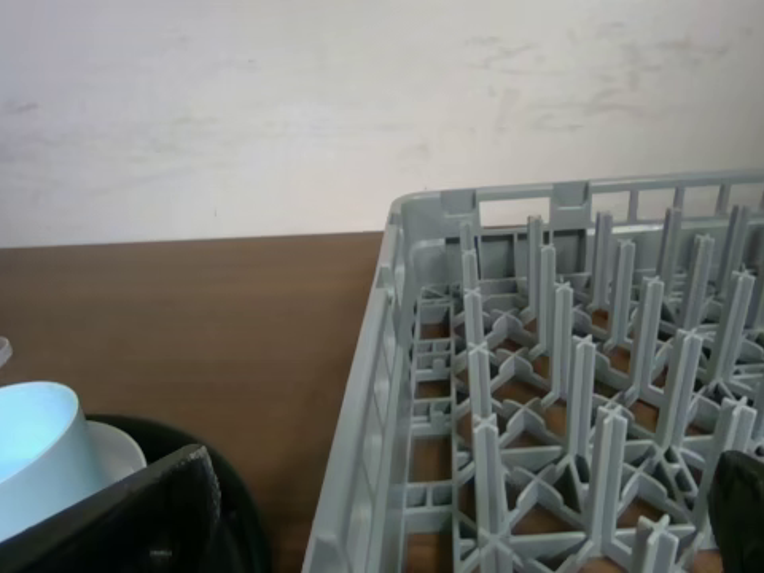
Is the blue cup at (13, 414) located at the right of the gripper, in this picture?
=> Nope.
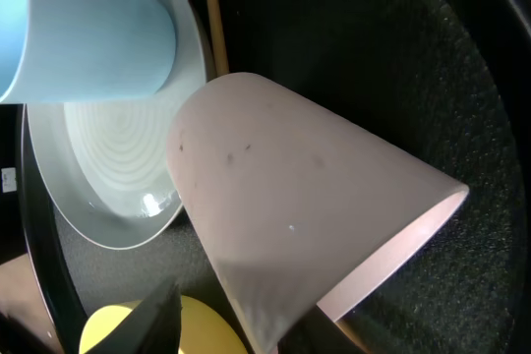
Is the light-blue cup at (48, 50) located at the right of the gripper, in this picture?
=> Nope.
